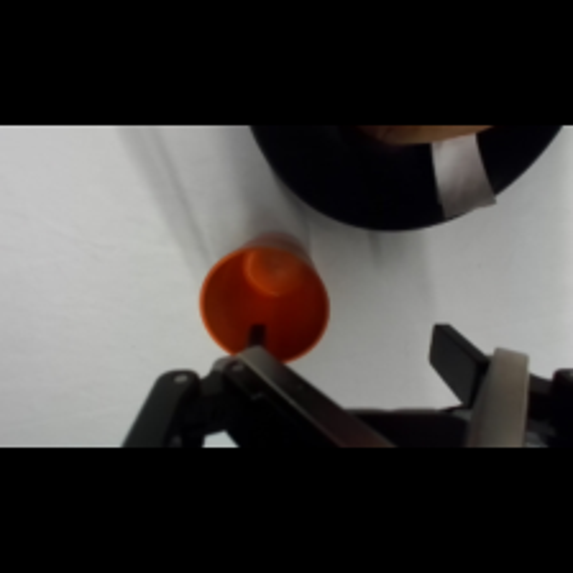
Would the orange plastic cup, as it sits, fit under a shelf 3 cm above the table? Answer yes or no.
No.
